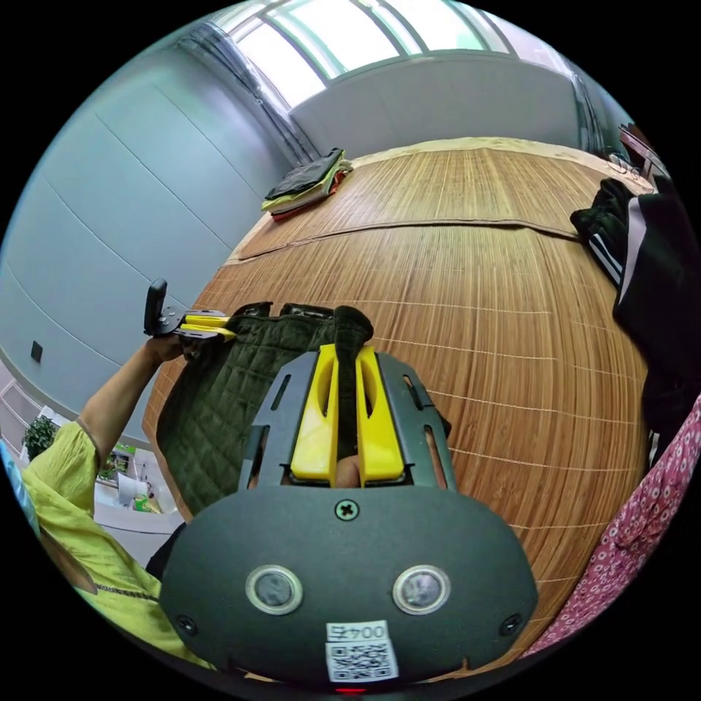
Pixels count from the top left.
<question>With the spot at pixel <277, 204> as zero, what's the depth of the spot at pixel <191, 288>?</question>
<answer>38.5 cm.</answer>
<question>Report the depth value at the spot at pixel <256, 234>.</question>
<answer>66.7 cm.</answer>
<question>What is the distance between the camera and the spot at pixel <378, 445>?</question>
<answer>6.8 cm.</answer>
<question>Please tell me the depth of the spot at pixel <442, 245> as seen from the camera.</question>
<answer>26.0 cm.</answer>
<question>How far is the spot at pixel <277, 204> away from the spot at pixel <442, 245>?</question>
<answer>64.9 cm.</answer>
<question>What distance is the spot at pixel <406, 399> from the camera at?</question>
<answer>8.3 cm.</answer>
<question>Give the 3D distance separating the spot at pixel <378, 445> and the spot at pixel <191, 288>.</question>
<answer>142.2 cm.</answer>
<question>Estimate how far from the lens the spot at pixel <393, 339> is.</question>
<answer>23.2 cm.</answer>
